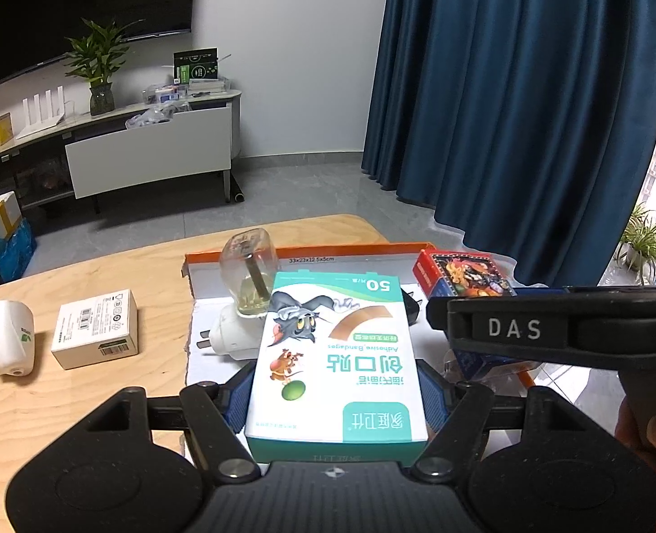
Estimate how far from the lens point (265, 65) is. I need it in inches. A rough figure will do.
55 inches
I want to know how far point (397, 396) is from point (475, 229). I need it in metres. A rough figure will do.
1.18 metres
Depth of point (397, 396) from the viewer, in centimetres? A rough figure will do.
12 centimetres
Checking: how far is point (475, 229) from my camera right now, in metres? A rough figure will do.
1.16 metres
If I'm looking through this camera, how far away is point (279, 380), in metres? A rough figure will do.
0.13 metres
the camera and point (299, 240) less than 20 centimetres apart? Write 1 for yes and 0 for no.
0
